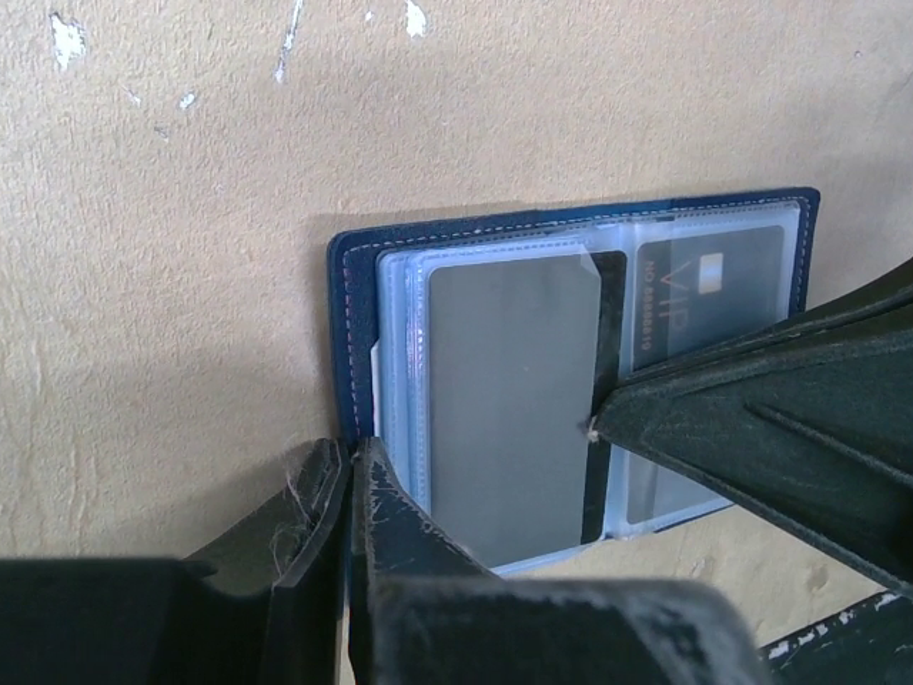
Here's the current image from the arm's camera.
**With 7 centimeters more along my pointing direction, would I still be short of the black card at (709, 277)?**
no

**Lateral shift needed to align the end effector with the black card at (709, 277)?**
10.0 centimeters right

**Compute the distance from the fingertips to the grey card at (511, 336).**
approximately 4.8 centimeters

